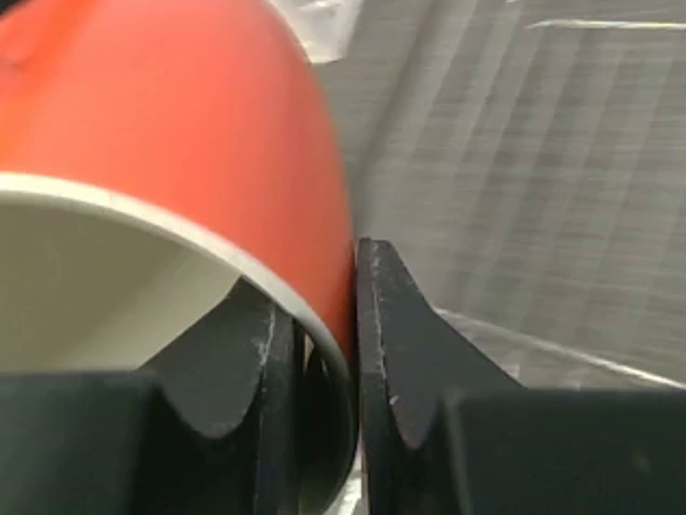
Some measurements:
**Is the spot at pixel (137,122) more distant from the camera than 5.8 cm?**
Yes.

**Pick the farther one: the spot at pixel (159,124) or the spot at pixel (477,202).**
The spot at pixel (477,202).

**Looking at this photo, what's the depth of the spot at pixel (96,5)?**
~12.5 cm.

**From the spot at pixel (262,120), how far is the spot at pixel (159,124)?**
~1.8 cm.

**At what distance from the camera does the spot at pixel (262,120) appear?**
~12.0 cm.

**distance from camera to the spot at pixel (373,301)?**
~10.8 cm.

